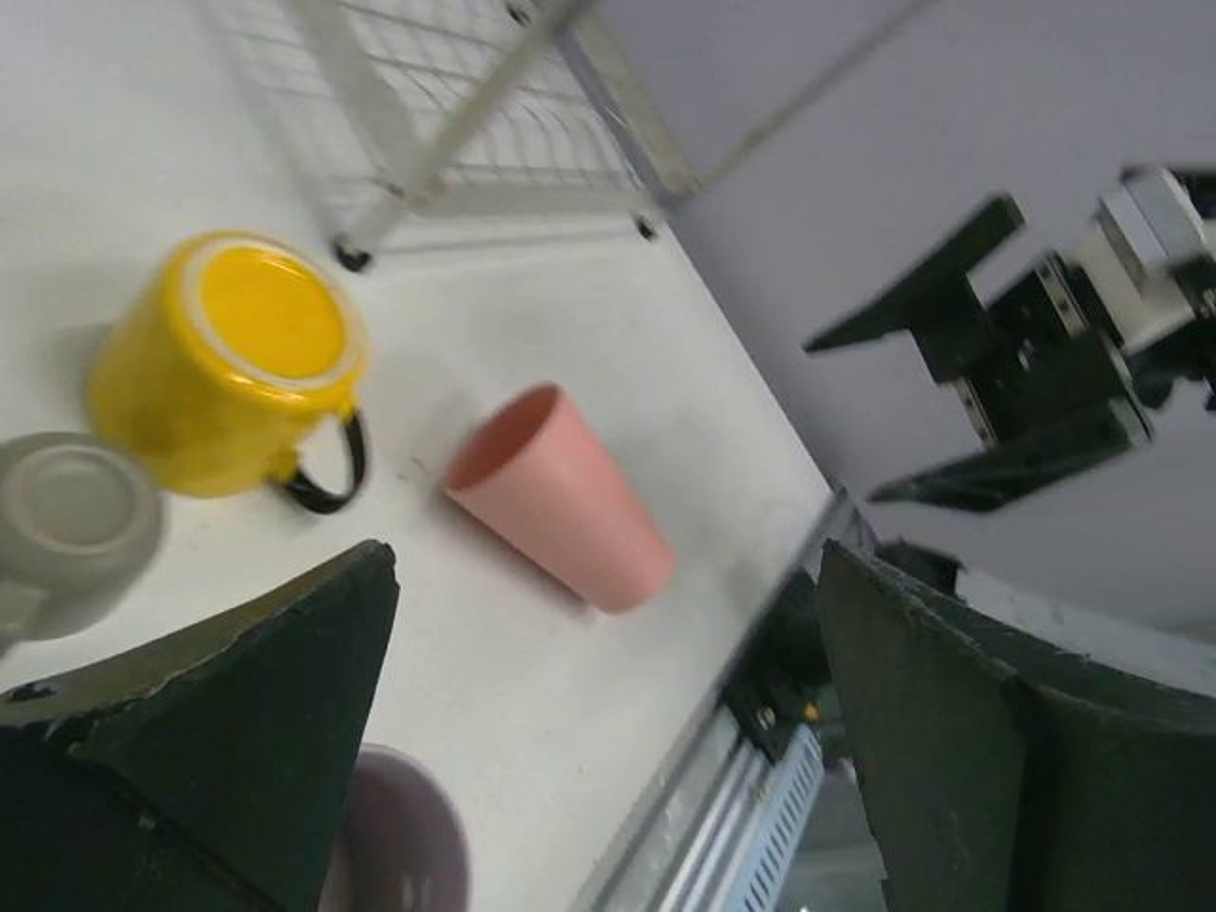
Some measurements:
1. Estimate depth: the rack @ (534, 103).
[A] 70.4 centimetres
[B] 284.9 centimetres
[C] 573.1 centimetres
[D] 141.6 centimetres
[A] 70.4 centimetres
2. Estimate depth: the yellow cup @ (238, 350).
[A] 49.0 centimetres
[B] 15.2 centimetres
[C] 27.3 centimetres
[C] 27.3 centimetres
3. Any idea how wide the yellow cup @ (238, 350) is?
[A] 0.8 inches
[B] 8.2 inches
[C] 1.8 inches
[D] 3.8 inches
[D] 3.8 inches
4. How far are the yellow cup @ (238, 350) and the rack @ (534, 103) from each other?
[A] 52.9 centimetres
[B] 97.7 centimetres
[A] 52.9 centimetres
